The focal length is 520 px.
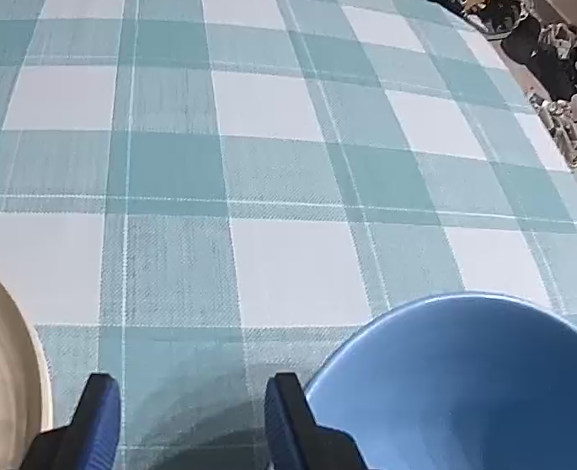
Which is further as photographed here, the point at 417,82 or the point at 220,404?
the point at 417,82

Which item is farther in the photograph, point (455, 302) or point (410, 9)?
point (410, 9)

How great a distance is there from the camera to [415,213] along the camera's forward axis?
1.170 feet

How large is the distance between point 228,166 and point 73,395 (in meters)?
0.178

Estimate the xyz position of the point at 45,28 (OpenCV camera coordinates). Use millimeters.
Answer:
(-204, -184, 388)

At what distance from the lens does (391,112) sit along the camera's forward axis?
1.382ft

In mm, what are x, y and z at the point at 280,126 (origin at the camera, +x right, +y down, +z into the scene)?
(-4, -79, 373)

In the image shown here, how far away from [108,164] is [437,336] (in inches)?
8.85

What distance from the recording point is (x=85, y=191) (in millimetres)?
295

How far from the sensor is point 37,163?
0.981ft

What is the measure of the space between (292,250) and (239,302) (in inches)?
1.99

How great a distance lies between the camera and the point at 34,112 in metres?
0.325

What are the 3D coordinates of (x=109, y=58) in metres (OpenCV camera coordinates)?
(-0.139, -0.143, 0.379)

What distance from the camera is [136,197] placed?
11.90 inches

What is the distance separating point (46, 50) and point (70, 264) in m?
0.214

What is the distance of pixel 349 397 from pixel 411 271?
6.23 inches

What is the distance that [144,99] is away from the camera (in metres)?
0.357

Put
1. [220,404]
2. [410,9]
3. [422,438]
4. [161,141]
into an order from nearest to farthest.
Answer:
1. [422,438]
2. [220,404]
3. [161,141]
4. [410,9]

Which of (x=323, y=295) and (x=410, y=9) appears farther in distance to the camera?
(x=410, y=9)

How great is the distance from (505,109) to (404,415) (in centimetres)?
38.6

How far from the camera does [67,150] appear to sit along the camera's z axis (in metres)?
0.311

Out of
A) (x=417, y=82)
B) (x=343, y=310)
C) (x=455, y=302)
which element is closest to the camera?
(x=455, y=302)

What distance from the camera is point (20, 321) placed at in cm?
19.9
